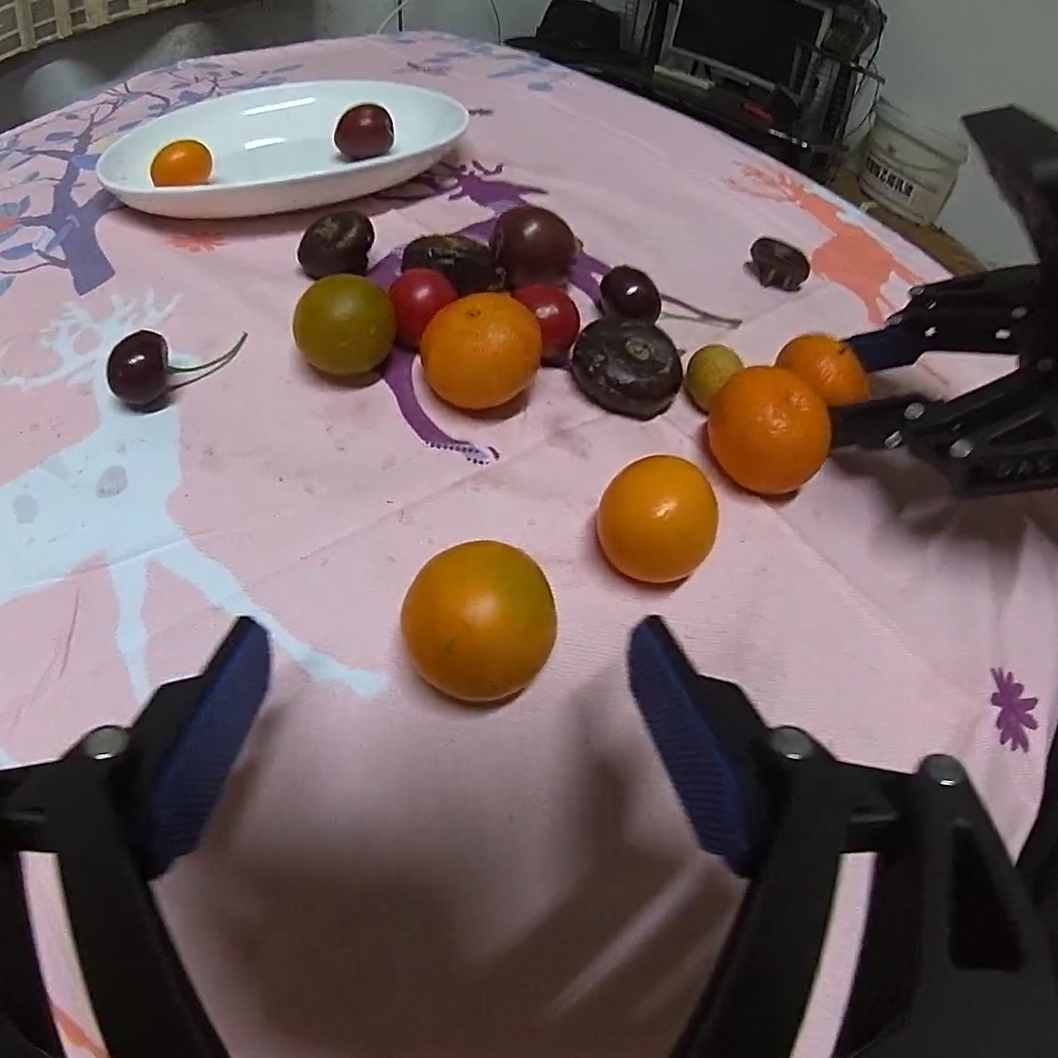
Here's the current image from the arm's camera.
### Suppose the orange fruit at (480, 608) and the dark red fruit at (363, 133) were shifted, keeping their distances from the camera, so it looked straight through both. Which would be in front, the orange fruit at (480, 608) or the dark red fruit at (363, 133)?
The orange fruit

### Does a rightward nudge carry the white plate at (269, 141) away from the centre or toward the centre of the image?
Toward the centre

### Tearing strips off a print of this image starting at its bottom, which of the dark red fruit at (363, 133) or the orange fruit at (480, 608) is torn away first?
The orange fruit

